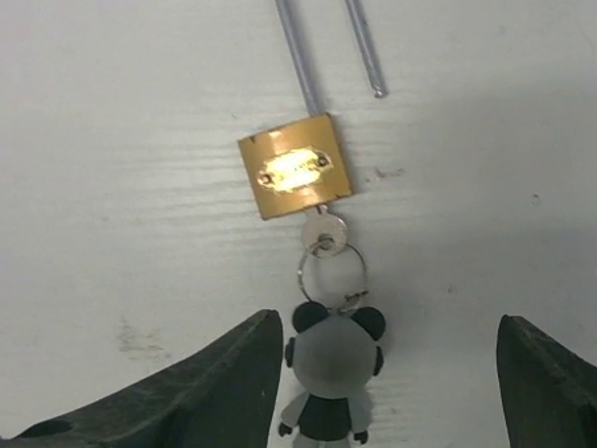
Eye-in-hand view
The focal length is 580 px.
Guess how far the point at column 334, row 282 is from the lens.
0.187 m

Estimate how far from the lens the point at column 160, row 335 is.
0.202 m

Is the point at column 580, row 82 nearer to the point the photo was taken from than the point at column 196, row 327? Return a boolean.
true

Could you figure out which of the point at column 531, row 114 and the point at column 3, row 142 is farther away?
the point at column 3, row 142

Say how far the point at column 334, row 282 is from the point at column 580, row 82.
0.099 m

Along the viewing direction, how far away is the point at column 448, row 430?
0.184 m

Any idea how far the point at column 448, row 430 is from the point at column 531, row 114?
0.107 m

